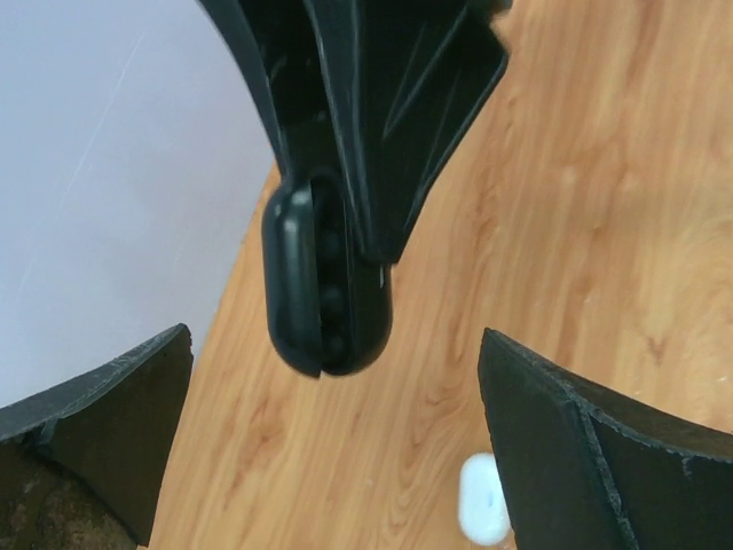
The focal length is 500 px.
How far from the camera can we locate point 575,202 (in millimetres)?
466

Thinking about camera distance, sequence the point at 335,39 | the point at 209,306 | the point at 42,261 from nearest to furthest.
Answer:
the point at 335,39
the point at 42,261
the point at 209,306

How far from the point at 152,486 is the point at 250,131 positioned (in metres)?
0.624

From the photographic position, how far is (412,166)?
15.5 cm

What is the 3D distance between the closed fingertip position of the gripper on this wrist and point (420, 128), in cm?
6.9

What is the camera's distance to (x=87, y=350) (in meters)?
0.523

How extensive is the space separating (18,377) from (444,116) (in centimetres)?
50.8

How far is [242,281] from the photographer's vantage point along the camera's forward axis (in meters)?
0.655

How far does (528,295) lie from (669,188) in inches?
5.69

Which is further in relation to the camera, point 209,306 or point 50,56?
point 209,306

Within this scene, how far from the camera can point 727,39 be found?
0.453m

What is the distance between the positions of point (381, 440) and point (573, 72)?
418 millimetres

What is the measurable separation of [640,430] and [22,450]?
92 mm

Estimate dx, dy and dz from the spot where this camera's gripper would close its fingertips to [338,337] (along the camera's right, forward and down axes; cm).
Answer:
(0.1, 0.3, 0.0)

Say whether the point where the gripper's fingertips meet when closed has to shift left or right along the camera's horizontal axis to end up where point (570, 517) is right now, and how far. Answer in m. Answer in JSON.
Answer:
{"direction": "right", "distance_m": 0.047}

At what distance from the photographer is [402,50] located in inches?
5.69

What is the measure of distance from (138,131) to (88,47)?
0.093 metres

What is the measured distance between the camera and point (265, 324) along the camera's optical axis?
0.604 meters

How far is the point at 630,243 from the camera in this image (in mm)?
428

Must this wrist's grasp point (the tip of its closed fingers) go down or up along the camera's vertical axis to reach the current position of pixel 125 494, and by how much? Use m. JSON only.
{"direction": "down", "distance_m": 0.027}

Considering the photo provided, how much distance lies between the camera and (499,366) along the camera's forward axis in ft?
0.430

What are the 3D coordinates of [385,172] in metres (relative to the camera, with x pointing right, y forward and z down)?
(0.005, 0.148, -0.030)

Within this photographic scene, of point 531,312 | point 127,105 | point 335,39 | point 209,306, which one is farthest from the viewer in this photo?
point 209,306

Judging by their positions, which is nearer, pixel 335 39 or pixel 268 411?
pixel 335 39

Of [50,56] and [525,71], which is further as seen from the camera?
[525,71]

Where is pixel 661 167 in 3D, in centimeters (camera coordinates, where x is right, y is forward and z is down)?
(25.3, 43.9, -9.2)

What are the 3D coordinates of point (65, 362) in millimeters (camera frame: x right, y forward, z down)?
(-321, 506, 93)
